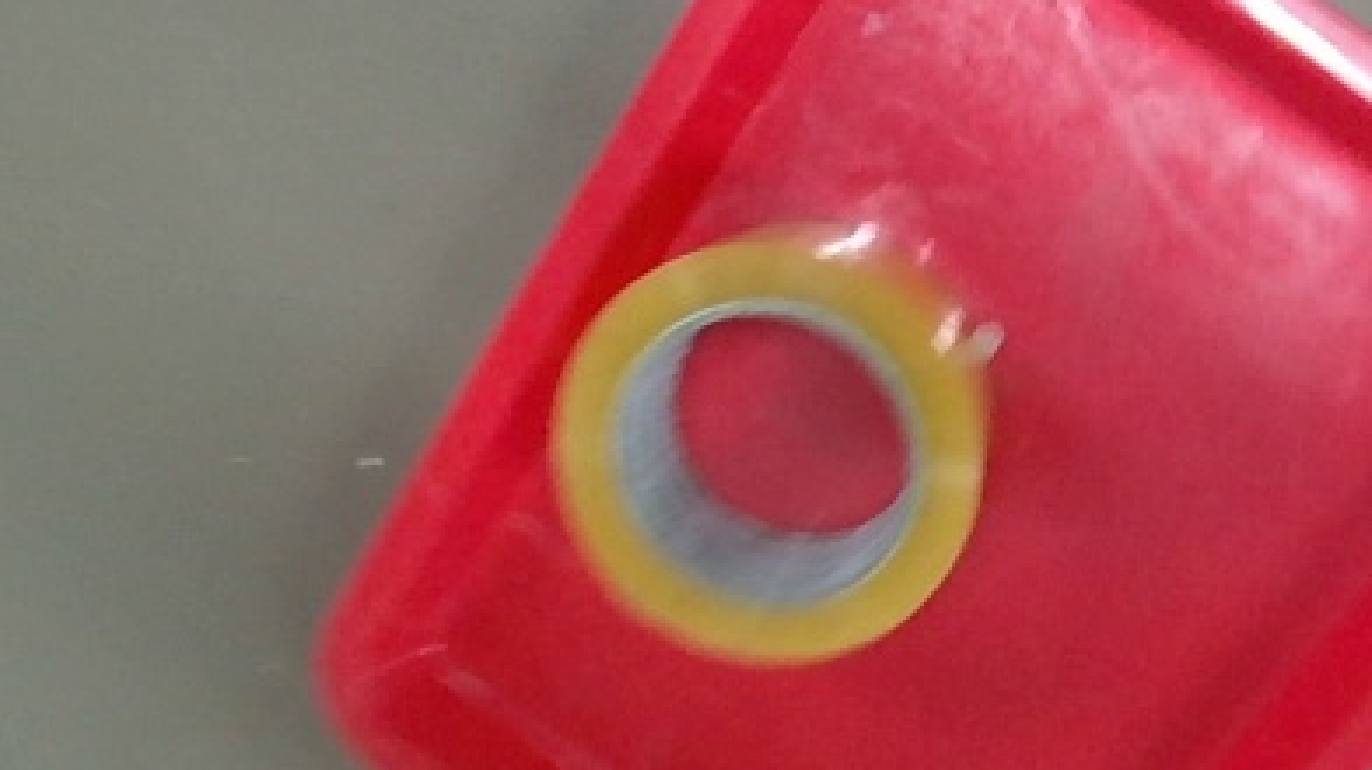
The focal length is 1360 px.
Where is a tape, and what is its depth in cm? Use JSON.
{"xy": [750, 589], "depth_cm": 36.6}
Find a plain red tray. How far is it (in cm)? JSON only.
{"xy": [1342, 362], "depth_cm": 36.7}
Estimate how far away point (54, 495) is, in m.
0.443
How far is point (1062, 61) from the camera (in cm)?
36.0
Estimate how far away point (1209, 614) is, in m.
0.390
